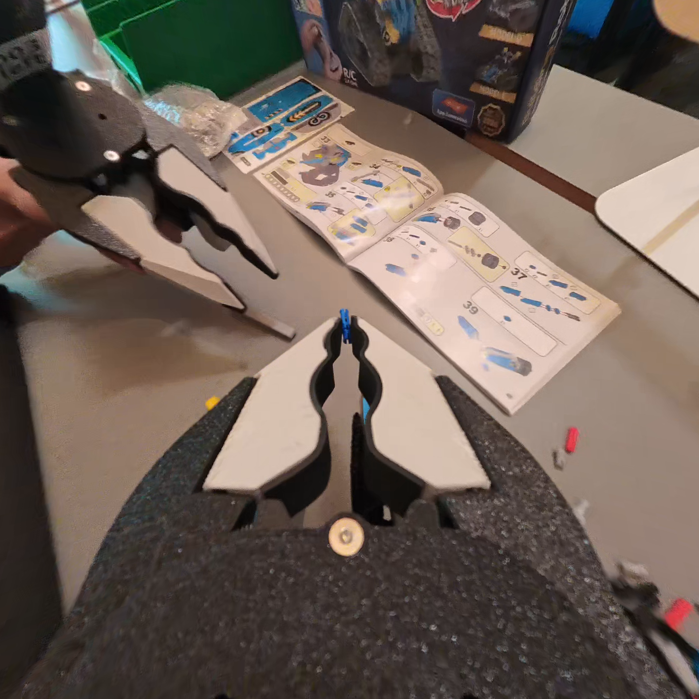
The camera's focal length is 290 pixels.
- Quick one: the spot at pixel (604, 268) nearer the lens than the spot at pixel (4, 659)? Return a boolean.
- false
- Estimate the camera's range to the spot at pixel (9, 626).
- around 17.1 centimeters
- I'd like to know the distance between the spot at pixel (514, 28) and the spot at pixel (644, 533).
- around 38.0 centimeters
- What is the depth separation between the spot at pixel (660, 376) and the spot at pixel (514, 28), the farther of the two?
- around 3.9 centimeters
- What is the distance between the camera and the spot at pixel (644, 533)?
- around 16.9 centimeters
- What's the camera's distance to the spot at pixel (192, 360)?
- around 25.4 centimeters
- Give the 3D distance separating the spot at pixel (4, 659) and the spot at pixel (604, 268).
- around 47.8 centimeters
